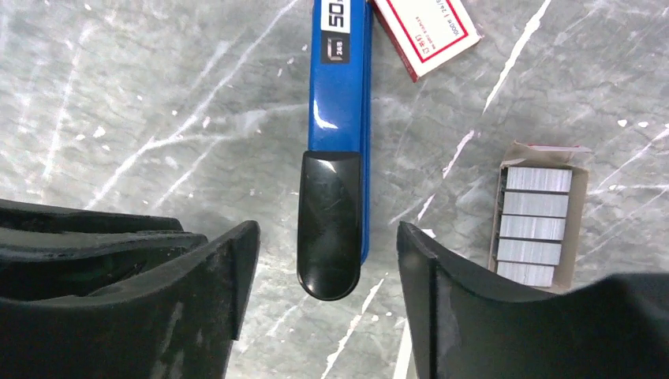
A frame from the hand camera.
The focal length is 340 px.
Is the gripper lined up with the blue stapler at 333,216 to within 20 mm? yes
